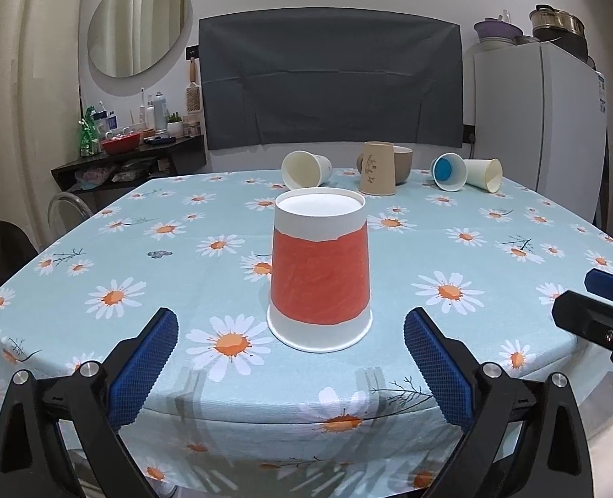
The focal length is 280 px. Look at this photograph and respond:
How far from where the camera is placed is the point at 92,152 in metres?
0.95

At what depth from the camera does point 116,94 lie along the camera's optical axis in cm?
95.3

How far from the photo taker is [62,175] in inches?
33.38

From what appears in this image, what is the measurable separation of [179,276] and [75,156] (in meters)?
1.27

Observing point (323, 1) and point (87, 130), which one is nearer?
point (323, 1)

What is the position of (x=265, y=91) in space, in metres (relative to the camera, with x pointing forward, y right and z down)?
(1.016, -0.163, -0.644)

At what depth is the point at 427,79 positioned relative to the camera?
98.8 centimetres

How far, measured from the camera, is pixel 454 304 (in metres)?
0.21

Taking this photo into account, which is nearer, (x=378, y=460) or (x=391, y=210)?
(x=378, y=460)

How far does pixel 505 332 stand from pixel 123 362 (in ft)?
0.77

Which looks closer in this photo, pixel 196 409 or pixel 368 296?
pixel 196 409

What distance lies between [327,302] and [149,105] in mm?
1268

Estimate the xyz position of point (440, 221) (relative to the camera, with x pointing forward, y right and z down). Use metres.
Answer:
(0.362, 0.189, -0.036)

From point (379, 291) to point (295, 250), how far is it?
0.358ft

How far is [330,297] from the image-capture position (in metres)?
0.16

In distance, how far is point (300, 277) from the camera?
0.515 ft

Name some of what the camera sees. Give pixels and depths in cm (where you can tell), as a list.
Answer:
- blue-inside cup (450, 170): 54.4 cm
- cream cup (485, 174): 48.2 cm
- red-and-white paper cup (320, 284): 15.6 cm
- fridge (537, 116)
- brown bowl (402, 164): 49.6 cm
- daisy tablecloth (450, 235): 32.3 cm

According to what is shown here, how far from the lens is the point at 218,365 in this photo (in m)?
0.16
